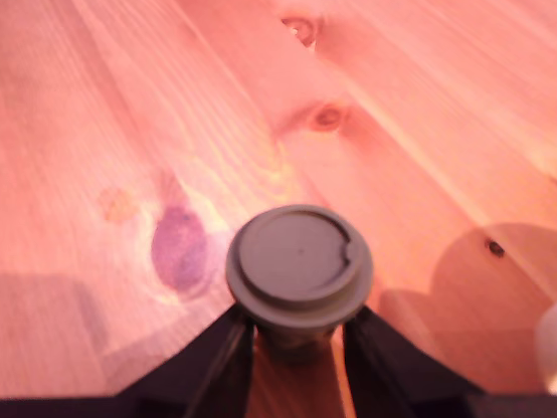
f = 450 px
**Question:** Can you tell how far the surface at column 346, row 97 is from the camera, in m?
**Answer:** 0.212 metres

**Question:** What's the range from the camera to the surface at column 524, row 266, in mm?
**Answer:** 165 millimetres

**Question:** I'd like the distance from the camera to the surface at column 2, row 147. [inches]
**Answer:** 6.8 inches

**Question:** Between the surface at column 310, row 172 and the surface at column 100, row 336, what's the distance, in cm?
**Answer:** 9.6 centimetres

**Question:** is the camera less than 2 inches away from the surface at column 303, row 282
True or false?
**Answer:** false

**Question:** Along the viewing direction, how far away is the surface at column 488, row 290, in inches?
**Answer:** 6.2 inches

